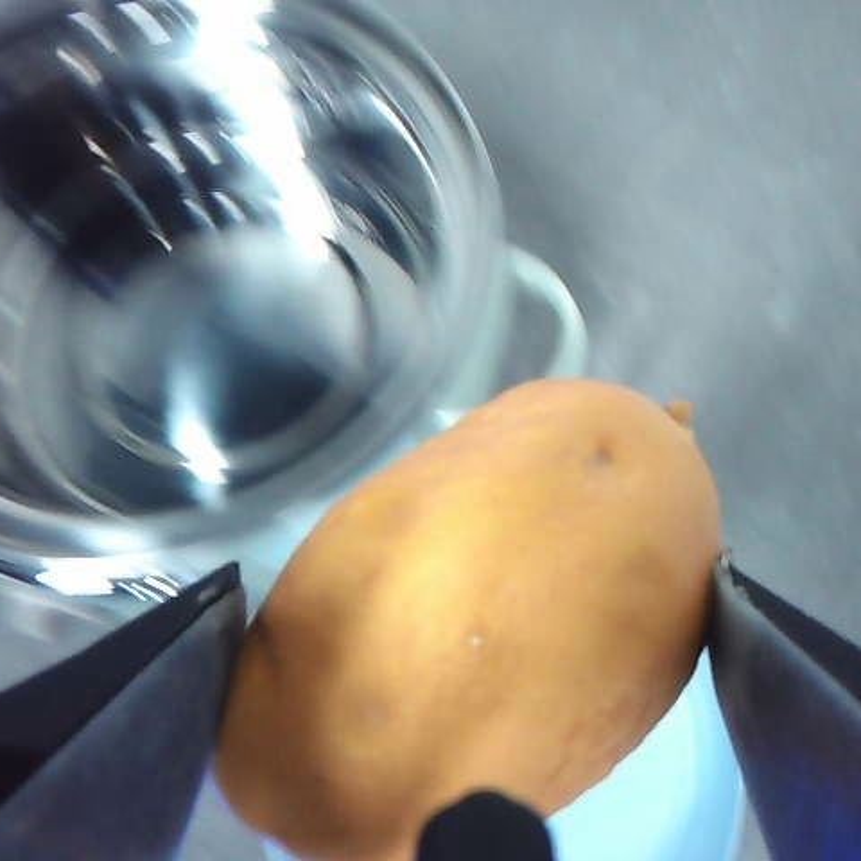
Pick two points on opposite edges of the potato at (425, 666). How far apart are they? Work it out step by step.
True size ≈ 8.5 cm
Edge pixels: (227, 793), (713, 484)
Size in pixels = √((713 − 227)² + (793 − 484)²) = 576 px
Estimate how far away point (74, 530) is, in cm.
25.8
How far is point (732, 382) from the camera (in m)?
0.412
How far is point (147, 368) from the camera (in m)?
0.371
